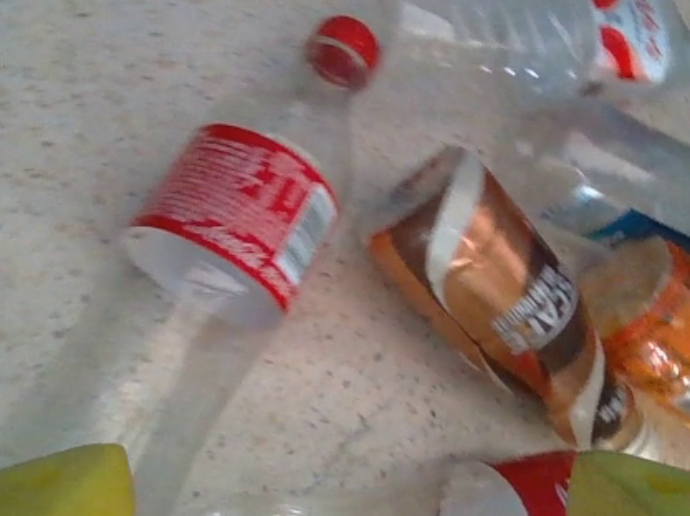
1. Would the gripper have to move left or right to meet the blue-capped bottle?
For the blue-capped bottle, it's right.
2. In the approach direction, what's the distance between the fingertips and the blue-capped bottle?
The blue-capped bottle is 20.8 centimetres ahead.
